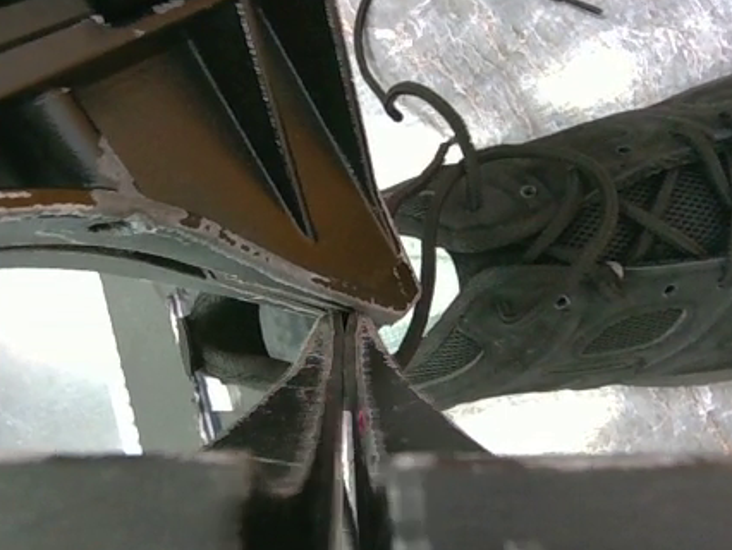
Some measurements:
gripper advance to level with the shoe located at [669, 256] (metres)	0.03
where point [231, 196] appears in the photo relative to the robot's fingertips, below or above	above
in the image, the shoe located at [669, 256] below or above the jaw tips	above
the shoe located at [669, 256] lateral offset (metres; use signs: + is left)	-0.09
